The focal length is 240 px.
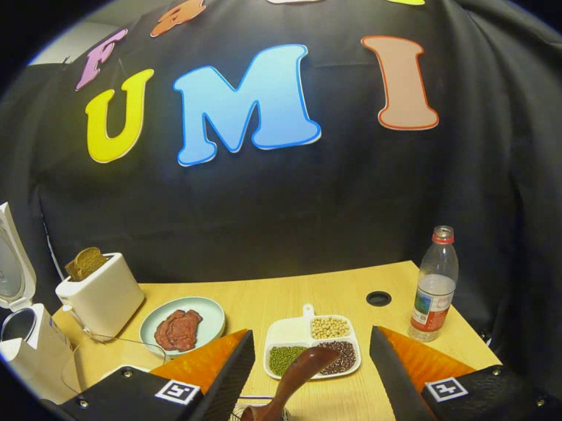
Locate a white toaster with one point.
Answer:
(99, 300)

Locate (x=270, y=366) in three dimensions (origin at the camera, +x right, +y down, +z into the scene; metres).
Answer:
(-0.026, 0.272, 0.289)

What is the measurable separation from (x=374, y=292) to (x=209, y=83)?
2.108ft

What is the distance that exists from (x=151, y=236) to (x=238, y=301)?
1.003 feet

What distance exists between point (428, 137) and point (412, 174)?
0.348 feet

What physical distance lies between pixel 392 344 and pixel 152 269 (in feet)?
2.173

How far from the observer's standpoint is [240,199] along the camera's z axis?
1.657 feet

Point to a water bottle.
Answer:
(435,283)

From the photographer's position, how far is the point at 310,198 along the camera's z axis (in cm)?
48.5

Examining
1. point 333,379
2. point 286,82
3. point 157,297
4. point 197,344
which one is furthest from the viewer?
point 157,297

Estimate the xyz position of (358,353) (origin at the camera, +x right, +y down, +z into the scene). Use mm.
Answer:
(111, 244, 278)

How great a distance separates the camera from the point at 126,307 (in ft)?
1.454

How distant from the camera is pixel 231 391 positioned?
81 millimetres

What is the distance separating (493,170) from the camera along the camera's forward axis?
1.245 ft

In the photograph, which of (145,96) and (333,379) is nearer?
(333,379)

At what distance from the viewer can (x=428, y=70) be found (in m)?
0.370

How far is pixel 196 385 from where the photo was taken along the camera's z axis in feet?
0.227

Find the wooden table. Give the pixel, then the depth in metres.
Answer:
(338, 287), 0.472 metres

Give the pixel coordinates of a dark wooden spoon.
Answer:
(287,394)

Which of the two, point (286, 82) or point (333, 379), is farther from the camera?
point (286, 82)

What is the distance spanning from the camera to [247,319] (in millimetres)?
421

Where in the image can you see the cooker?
(31,335)
